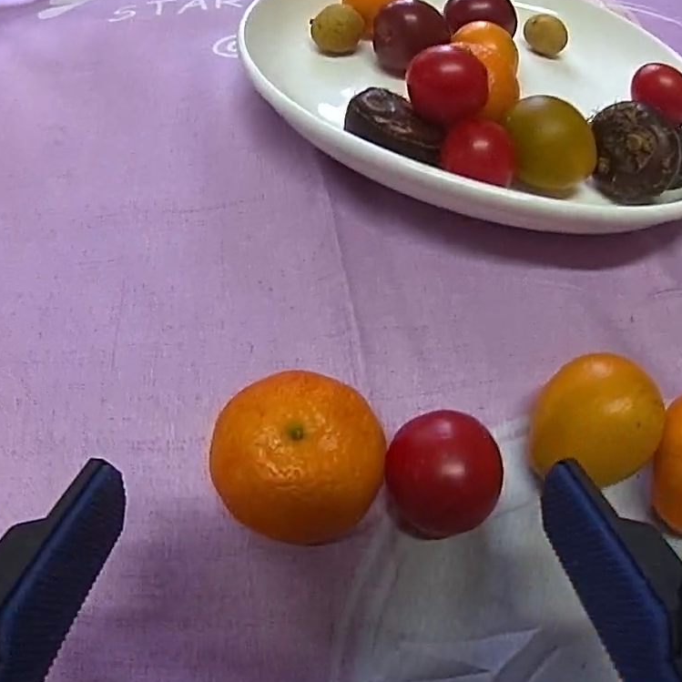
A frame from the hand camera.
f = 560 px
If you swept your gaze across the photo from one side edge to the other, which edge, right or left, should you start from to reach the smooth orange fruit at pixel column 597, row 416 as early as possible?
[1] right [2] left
1
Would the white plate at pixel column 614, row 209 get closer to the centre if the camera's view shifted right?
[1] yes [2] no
1
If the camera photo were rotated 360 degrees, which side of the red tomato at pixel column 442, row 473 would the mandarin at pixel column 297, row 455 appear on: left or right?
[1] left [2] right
1
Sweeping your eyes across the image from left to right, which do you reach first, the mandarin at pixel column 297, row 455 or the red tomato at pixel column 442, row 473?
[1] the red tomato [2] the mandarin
2
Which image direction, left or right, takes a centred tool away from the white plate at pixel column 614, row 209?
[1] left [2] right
1
